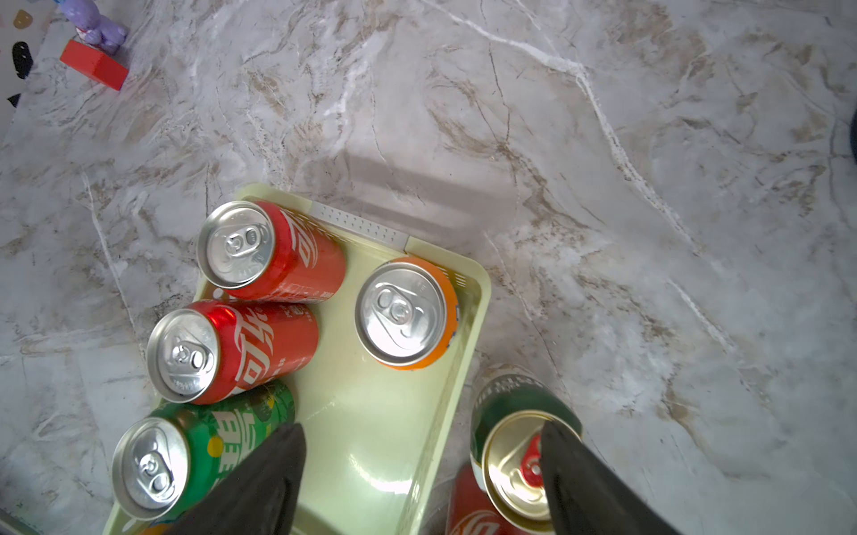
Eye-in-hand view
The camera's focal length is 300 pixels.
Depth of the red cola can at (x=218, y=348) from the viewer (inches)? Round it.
7 in
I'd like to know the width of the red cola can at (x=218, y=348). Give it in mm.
62 mm
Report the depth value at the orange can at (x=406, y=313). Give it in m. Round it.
0.17 m
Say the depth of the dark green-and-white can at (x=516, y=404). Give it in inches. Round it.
7 in
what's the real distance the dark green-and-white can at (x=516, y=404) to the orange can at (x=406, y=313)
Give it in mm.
77 mm
